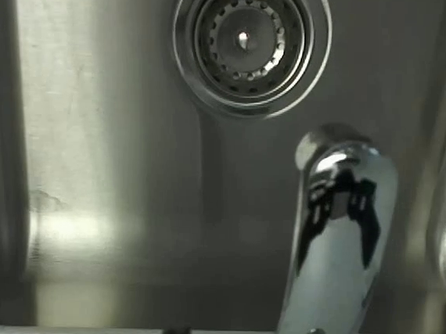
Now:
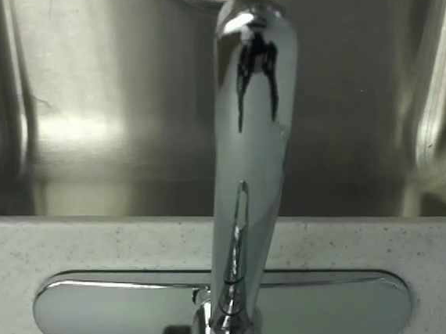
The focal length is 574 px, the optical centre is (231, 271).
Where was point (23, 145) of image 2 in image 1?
[30, 242]
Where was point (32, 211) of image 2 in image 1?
[35, 317]
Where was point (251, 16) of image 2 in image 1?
[345, 155]
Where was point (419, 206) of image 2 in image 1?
[442, 316]
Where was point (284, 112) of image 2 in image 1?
[379, 252]
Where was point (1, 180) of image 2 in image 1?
[4, 280]
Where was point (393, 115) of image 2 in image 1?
[414, 223]
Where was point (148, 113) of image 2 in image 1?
[162, 213]
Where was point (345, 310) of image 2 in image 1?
out of view
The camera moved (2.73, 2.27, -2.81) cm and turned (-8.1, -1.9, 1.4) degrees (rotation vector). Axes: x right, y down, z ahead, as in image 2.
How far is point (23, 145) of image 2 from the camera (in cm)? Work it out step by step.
In image 1: (30, 242)
Lens distortion: small
Without the rotation = (30, 242) rotated by (8.1, 1.9, -1.4) degrees = (46, 165)
Disparity in x = 46 - 23 = 23 px
Pixels from centre = 46 - 231 = -185 px
Depth = (focal length * move right - pixels from centre * move ahead) / disparity = (574 * 2.73 - (-185) * (-2.81)) / 23 = (1567.02 - 519.85) / 23 = 1047.17 / 23 = 45.5 cm
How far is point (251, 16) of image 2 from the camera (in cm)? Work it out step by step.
In image 1: (345, 155)
Lens distortion: small
Without the rotation = (345, 155) rotated by (8.1, 1.9, -1.4) degrees = (366, 63)
Disparity in x = 366 - 251 = 115 px
Pixels from centre = 366 - 231 = 135 px
Depth = (focal length * move right - pixels from centre * move ahead) / disparity = (574 * 2.73 - 135 * (-2.81)) / 115 = (1567.02 - (-379.35)) / 115 = 1946.37 / 115 = 16.9 cm
